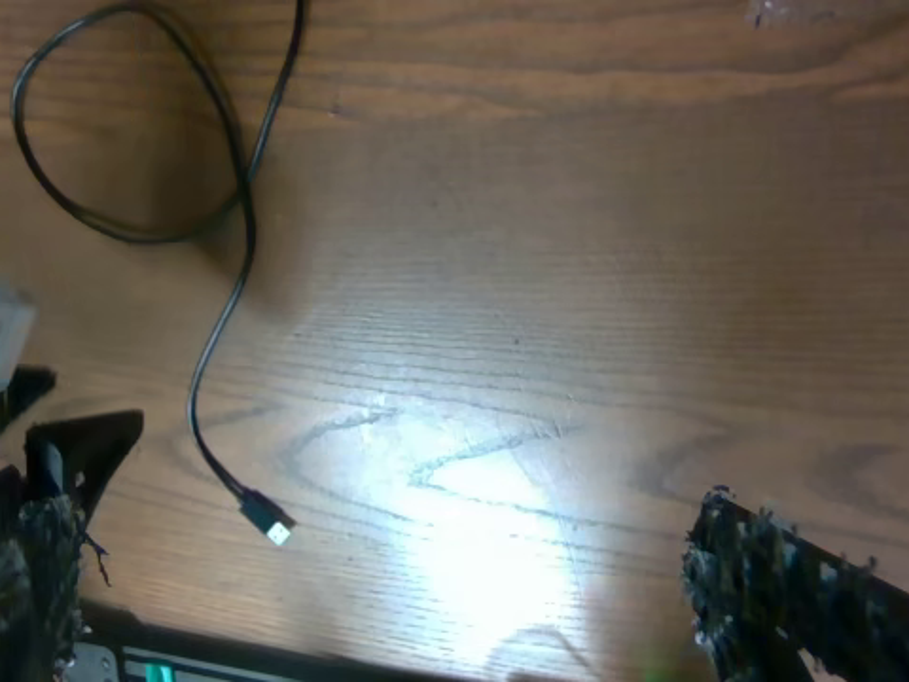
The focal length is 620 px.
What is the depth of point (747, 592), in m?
0.081
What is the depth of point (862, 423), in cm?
33.0
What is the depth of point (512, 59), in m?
0.334
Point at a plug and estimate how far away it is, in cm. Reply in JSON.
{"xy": [266, 514], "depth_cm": 44.5}
